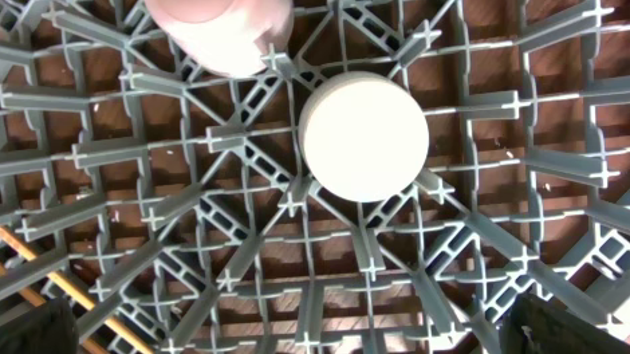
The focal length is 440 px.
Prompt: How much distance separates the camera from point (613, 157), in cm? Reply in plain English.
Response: It's 30.1 cm away.

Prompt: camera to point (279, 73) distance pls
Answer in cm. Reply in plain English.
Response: About 24.0 cm from the camera.

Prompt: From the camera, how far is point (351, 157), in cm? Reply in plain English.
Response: It's 18.9 cm away.

